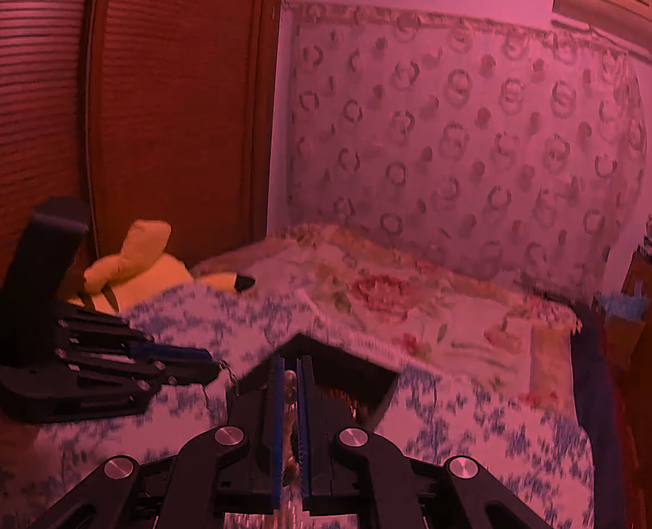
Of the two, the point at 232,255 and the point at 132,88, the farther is the point at 232,255.
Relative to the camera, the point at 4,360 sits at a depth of 0.11 meters.
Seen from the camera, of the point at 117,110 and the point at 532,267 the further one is the point at 532,267.
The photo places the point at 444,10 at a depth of 1.62 meters.
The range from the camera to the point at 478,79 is 1.70 meters.
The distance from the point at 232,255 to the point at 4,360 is 1.19 meters.
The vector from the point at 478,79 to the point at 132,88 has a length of 1.78 meters.
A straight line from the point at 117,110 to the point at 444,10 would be 1.89 meters long.
